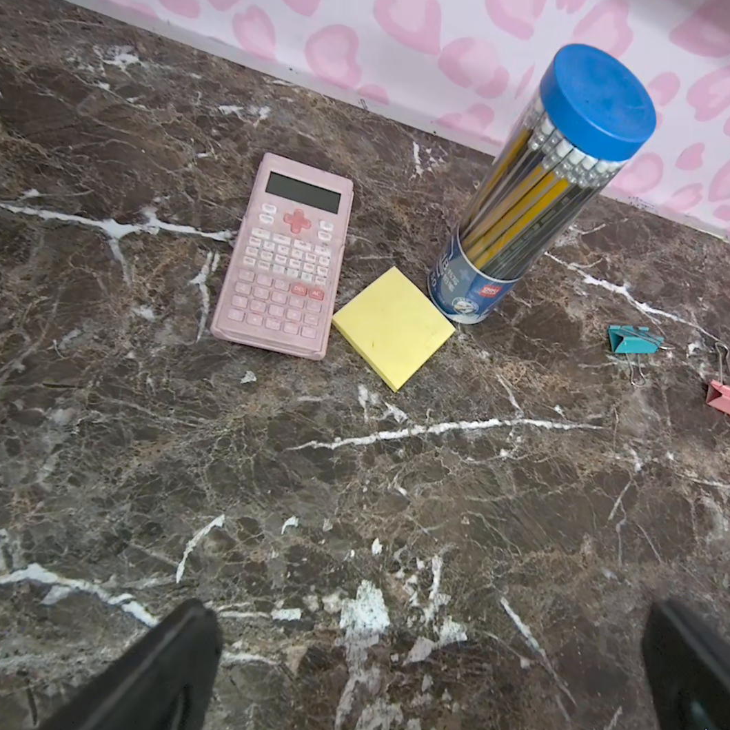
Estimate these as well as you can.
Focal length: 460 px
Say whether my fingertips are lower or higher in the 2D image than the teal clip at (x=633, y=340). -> lower
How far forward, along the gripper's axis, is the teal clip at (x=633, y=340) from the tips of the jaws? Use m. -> 0.355 m
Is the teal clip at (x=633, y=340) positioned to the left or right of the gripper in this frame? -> right
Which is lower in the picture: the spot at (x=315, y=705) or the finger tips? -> the spot at (x=315, y=705)
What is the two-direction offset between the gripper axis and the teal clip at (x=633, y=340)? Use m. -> 0.201 m right, 0.102 m down
